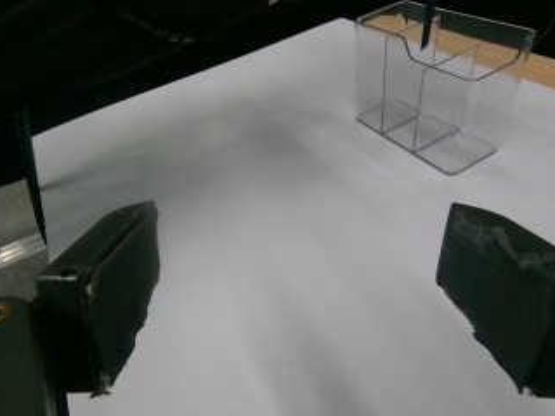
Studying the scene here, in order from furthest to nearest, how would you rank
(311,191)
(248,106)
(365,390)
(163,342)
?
(248,106)
(311,191)
(163,342)
(365,390)

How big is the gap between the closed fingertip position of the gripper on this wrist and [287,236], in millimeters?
186

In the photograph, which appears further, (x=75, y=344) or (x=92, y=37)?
(x=92, y=37)

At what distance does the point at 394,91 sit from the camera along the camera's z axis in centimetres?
32.7

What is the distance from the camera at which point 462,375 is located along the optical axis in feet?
0.683

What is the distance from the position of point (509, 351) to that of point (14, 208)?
1696 mm

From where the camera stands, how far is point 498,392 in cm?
20.0

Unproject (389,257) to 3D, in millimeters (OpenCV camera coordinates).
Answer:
(79, 35, 270)

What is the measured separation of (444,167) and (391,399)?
196 millimetres

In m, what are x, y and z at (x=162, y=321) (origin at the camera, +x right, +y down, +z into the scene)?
(-0.080, 0.079, 0.258)

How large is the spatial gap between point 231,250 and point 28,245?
1.257m

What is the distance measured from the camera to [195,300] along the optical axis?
26.6 centimetres

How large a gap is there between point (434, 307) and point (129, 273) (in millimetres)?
213

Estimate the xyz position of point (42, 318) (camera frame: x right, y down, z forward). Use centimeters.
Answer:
(-4.0, 1.9, 6.2)

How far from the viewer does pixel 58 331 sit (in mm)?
63

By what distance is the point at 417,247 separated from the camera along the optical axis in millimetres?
273

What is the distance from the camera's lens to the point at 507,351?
0.245 feet

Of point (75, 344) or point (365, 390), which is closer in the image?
point (75, 344)

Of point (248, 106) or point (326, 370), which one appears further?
point (248, 106)

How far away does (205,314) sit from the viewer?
0.257 metres

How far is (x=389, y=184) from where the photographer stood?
0.323 meters

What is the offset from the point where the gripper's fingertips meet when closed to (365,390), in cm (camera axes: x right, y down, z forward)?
(4.4, 9.4, 9.6)

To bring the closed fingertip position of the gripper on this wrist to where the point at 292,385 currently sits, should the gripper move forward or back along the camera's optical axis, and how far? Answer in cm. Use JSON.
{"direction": "forward", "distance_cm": 10.3}

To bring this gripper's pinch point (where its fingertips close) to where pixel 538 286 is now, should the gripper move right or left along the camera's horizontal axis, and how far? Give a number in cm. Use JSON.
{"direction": "right", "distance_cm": 4.1}

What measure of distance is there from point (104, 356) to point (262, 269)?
21.4 cm

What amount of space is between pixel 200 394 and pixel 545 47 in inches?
61.66

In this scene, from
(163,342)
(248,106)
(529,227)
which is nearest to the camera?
(163,342)
